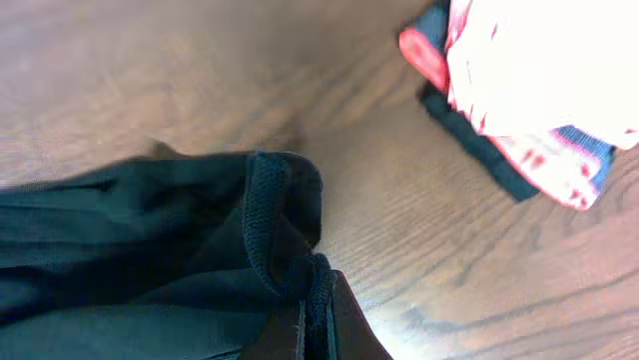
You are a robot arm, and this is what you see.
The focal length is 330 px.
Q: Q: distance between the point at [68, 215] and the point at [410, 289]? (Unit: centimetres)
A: Looks like 31.7 centimetres.
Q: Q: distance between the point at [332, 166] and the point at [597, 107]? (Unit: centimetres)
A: Looks like 21.9 centimetres.
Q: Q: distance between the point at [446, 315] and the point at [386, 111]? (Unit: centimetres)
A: Looks like 19.3 centimetres.
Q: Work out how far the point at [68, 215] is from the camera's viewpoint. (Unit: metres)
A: 0.290 metres, roughly.
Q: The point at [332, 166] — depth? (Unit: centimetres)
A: 30.3 centimetres, roughly.
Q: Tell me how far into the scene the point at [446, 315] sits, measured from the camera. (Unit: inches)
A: Around 11.4 inches.
